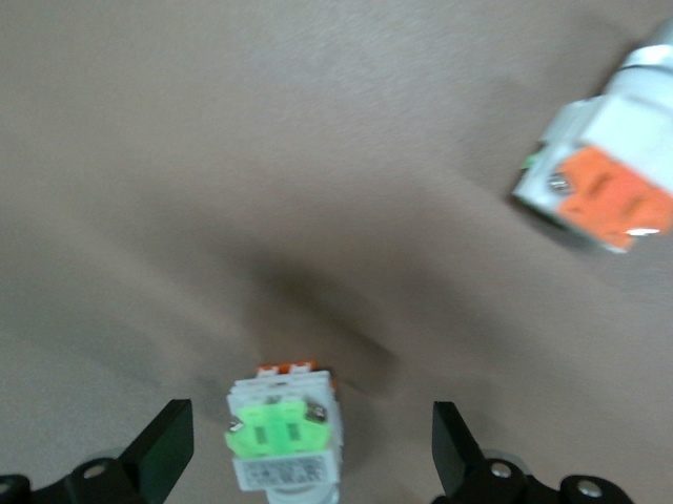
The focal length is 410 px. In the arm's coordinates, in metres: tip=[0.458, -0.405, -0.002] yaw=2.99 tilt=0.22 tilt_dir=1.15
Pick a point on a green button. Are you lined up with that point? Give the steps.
Green button: at (282, 442)
Where the gripper would land: (314, 410)
Gap right in the picture: about -0.009 m
Gap up in the picture: about 0.003 m
Picture right, in the arm's axes = (cos(yaw), sin(yaw)) = (cos(2.99), sin(2.99)) = (-0.989, 0.151)
Picture up, in the arm's axes = (-sin(yaw), cos(yaw)) = (-0.151, -0.989)
Move = gap right * picture right + gap up * picture up = -0.009 * (-0.989, 0.151) + 0.003 * (-0.151, -0.989) = (0.008, -0.004) m
Target = tip + move = (0.458, -0.405) + (0.008, -0.004) = (0.466, -0.409) m
Length of the move = sqrt(0.008^2 + (-0.004)^2) = 0.009 m
Lined up (within 0.02 m)? 0.009 < 0.02, so yes
